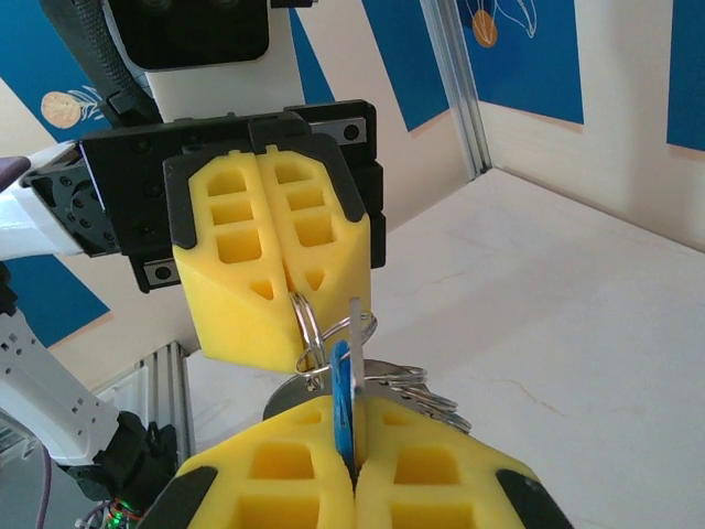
<question>In this photo, does the spot at pixel (617, 373) lie less than 23 cm from the point the shot was taken from?</question>
<answer>no</answer>
<question>What's farther from the viewpoint: the spot at pixel (636, 241) or the spot at pixel (357, 475)?</question>
<answer>spot at pixel (636, 241)</answer>
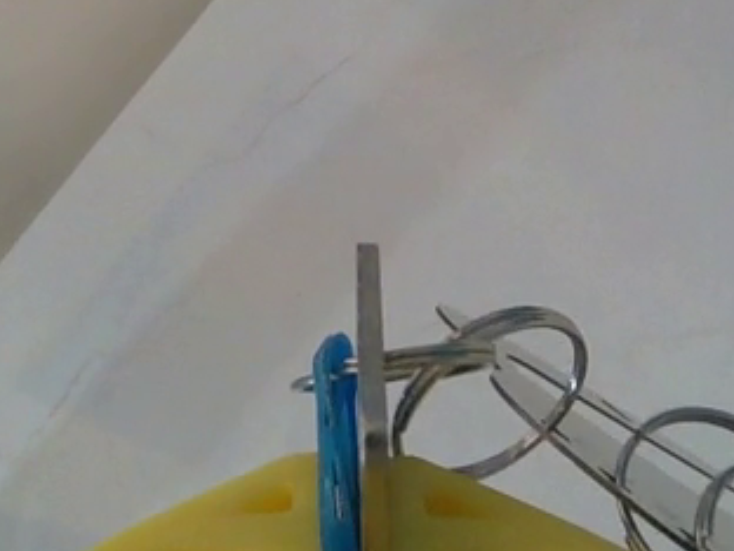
<question>In this photo, does the spot at pixel (464, 135) lie less than 80 cm from the point the shot was taken from?</question>
<answer>yes</answer>
<question>What's farther from the viewpoint: the spot at pixel (97, 64) or the spot at pixel (396, 255)?</question>
<answer>spot at pixel (97, 64)</answer>
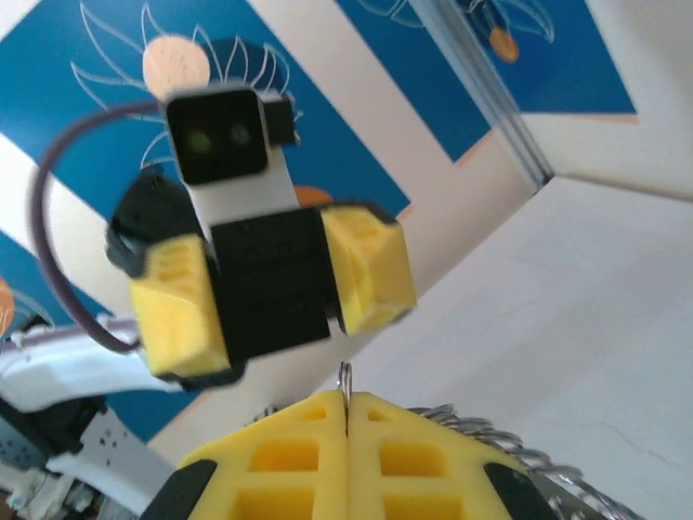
<question>In this photo, does the spot at pixel (589, 438) lie less than 70 cm from the point the shot was taken from?</question>
<answer>yes</answer>
<question>What's farther from the viewpoint: the spot at pixel (677, 359) or the spot at pixel (538, 72)?</question>
<answer>spot at pixel (538, 72)</answer>
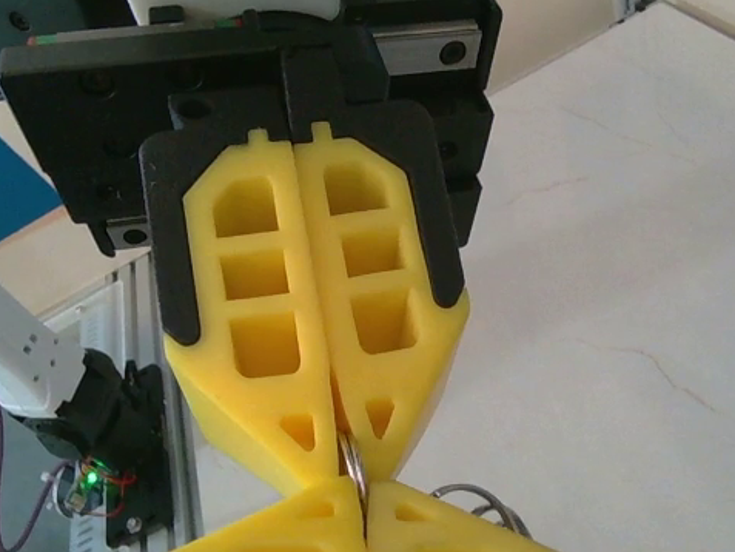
<question>In this photo, does the spot at pixel (119, 107) lie less than 20 cm from the point the shot was taken from?</question>
<answer>yes</answer>
<question>What's farther from the viewpoint: the spot at pixel (570, 50) or the spot at pixel (184, 480)?</question>
<answer>spot at pixel (570, 50)</answer>
